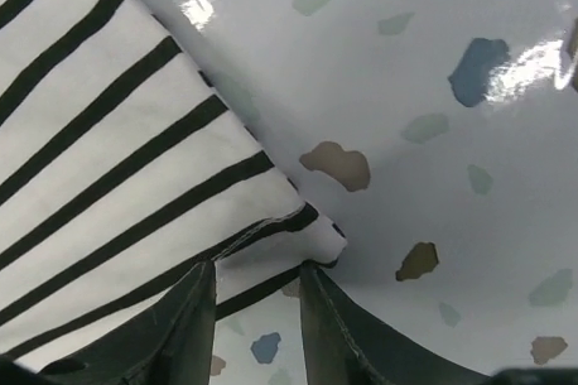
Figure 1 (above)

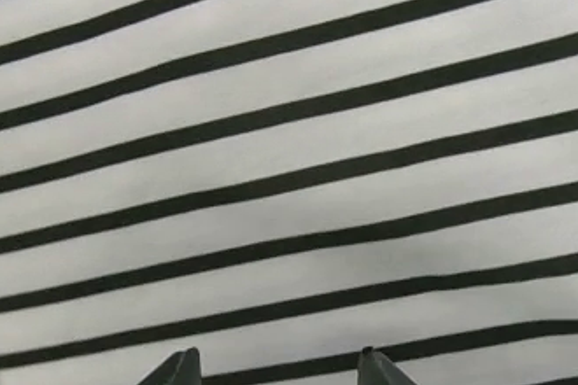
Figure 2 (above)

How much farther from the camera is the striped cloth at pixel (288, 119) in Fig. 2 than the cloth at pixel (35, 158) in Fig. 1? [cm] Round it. 3 cm
